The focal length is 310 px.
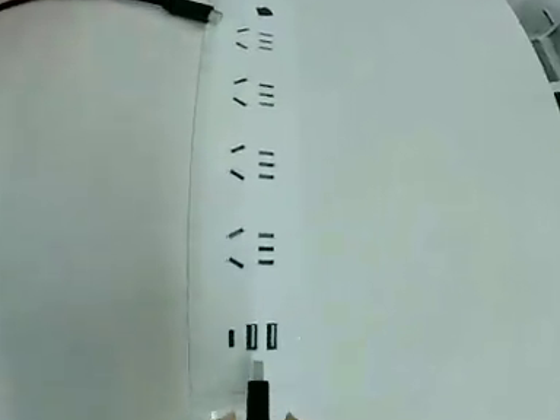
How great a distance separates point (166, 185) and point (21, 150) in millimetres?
82

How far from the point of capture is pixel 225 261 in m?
0.135

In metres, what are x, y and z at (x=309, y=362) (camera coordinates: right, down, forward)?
(0.016, 0.075, 0.140)

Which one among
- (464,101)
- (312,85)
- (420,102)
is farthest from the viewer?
(464,101)

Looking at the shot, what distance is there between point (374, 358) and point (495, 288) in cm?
13.6

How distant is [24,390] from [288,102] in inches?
7.95

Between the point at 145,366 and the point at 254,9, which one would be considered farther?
the point at 254,9

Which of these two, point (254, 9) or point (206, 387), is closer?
point (206, 387)

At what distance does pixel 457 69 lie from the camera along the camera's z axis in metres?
0.236

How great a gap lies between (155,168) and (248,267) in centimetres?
6.3

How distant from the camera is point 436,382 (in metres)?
0.168

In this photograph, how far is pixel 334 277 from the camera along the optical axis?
0.152 metres

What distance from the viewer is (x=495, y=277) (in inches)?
8.04

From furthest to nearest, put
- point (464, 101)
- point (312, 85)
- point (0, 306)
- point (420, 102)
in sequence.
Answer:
1. point (464, 101)
2. point (420, 102)
3. point (312, 85)
4. point (0, 306)

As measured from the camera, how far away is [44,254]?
108mm

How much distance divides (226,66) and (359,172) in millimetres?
93

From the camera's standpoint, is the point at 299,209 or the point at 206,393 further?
the point at 299,209

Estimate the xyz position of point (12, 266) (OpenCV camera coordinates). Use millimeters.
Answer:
(-123, 19, 101)

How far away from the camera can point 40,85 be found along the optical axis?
12.0 centimetres

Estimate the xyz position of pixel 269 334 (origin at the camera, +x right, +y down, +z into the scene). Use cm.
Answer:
(-0.5, 5.8, 13.5)

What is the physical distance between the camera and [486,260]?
202 millimetres

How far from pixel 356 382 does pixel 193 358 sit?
9.1 cm

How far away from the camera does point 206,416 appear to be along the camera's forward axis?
11.8 cm
